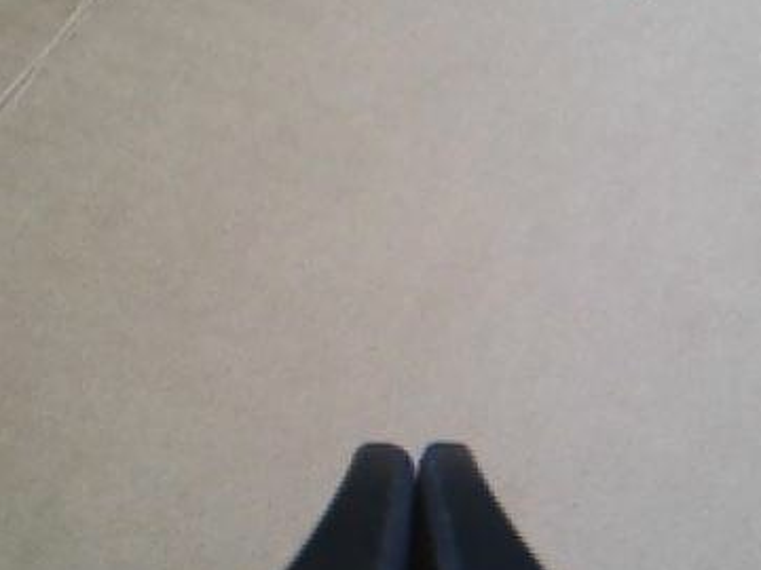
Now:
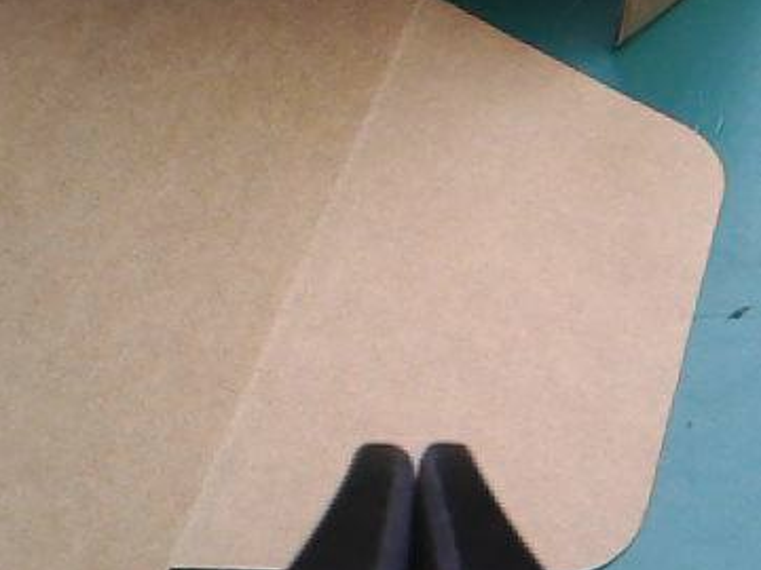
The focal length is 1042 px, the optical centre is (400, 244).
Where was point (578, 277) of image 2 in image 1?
hidden
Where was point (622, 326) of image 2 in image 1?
hidden
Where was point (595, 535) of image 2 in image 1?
out of view
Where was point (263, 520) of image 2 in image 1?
out of view
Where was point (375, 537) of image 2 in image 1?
on the gripper
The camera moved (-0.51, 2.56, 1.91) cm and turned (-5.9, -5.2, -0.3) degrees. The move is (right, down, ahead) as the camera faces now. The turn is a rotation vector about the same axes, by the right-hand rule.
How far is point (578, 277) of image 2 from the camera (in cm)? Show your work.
Same point in image 1: hidden, so can't triangulate
Depth ≈ 26.4 cm
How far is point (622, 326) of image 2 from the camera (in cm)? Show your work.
Same point in image 1: hidden, so can't triangulate
Depth ≈ 25.7 cm
